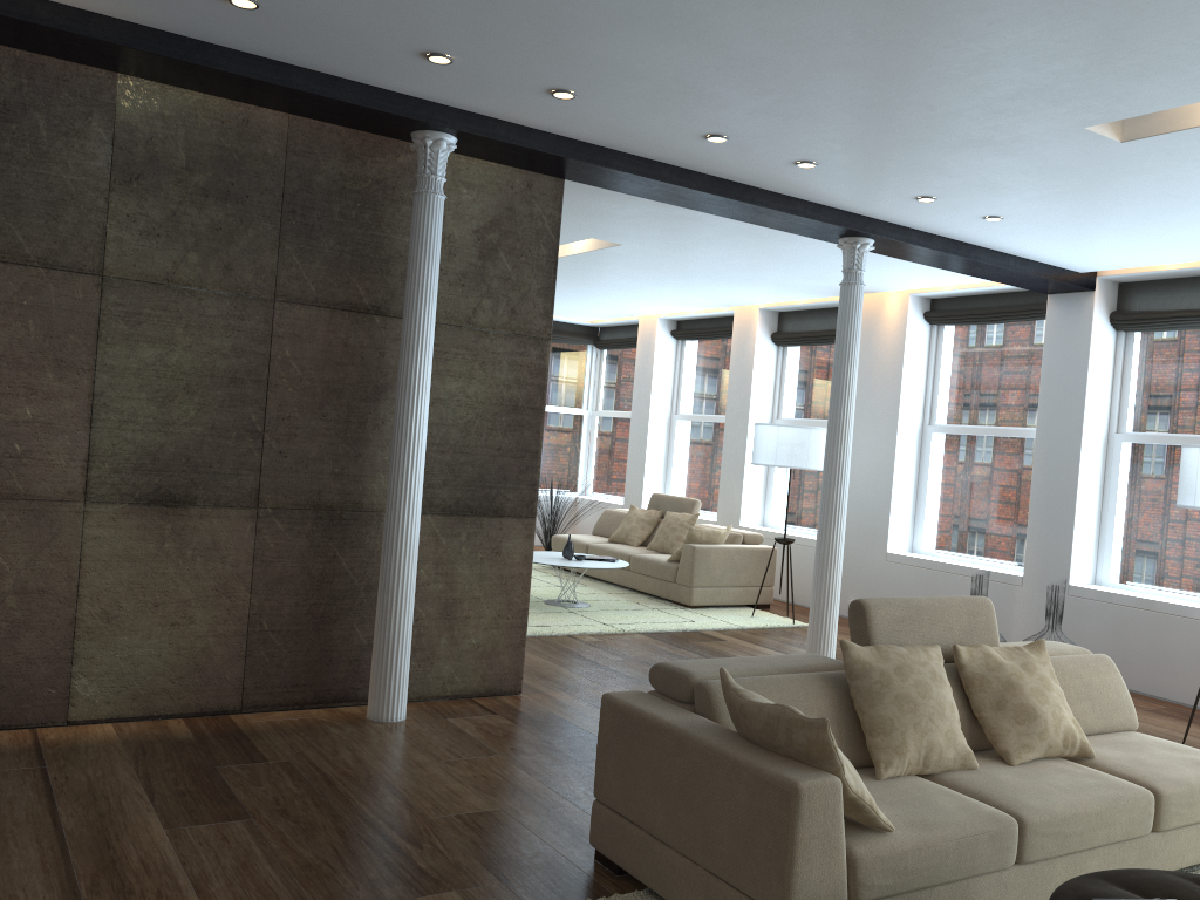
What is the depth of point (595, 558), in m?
9.20
